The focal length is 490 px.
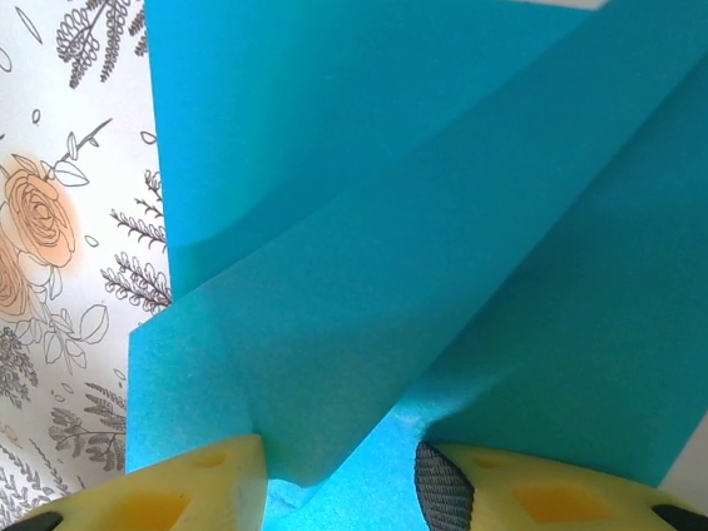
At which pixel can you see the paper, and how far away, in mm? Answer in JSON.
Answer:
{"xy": [446, 218], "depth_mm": 68}

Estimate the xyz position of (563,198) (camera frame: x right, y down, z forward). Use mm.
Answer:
(26, -8, 61)

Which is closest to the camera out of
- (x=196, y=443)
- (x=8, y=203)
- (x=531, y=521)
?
(x=531, y=521)

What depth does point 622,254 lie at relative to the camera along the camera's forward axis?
2.43 inches

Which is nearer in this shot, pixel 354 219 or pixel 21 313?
pixel 354 219

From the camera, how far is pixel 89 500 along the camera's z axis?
0.213ft

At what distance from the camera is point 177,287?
0.346 ft

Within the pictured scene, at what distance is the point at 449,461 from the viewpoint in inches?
3.09

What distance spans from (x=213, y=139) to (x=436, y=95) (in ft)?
0.137

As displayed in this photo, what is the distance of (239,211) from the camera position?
0.089 metres

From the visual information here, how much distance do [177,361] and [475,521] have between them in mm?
64

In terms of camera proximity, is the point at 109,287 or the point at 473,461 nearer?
the point at 473,461

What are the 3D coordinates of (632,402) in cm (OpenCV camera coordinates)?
(3.9, 1.9, 6.8)

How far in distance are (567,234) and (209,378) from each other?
0.071 meters

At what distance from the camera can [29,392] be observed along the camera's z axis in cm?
17.2

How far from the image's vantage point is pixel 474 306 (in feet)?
0.233

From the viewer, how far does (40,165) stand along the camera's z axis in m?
0.115

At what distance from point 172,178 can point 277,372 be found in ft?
0.140
